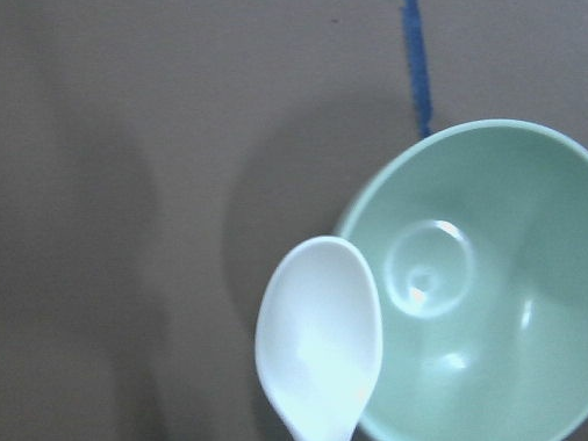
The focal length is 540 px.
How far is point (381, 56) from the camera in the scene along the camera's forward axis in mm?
249

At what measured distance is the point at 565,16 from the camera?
0.271 meters

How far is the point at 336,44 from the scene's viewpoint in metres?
0.244

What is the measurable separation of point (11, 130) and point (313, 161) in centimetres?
12.6

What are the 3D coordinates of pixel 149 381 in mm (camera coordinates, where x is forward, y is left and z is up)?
(233, 62, -69)

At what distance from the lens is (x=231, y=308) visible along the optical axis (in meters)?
0.239

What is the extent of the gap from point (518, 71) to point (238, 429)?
21.7 centimetres

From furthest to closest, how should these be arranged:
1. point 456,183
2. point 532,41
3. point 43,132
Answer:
point 532,41, point 456,183, point 43,132

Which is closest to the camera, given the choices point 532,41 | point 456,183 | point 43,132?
point 43,132

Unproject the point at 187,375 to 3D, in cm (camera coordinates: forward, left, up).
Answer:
(23.6, 4.6, -6.8)

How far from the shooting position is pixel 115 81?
0.222m

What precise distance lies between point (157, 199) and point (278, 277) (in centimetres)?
9.0

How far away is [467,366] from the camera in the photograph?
250 mm

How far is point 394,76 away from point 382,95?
11 millimetres

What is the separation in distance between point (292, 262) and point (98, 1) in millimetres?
141

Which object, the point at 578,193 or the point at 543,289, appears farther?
the point at 543,289

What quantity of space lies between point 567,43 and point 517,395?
0.570 ft

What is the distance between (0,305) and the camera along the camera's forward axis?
21.7 centimetres

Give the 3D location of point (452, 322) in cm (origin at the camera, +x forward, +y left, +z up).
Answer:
(25.7, -7.5, -4.8)

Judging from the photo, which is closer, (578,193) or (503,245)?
(578,193)

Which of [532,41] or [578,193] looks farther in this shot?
[532,41]

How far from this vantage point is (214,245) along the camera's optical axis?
23.6 cm

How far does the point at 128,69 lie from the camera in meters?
0.223
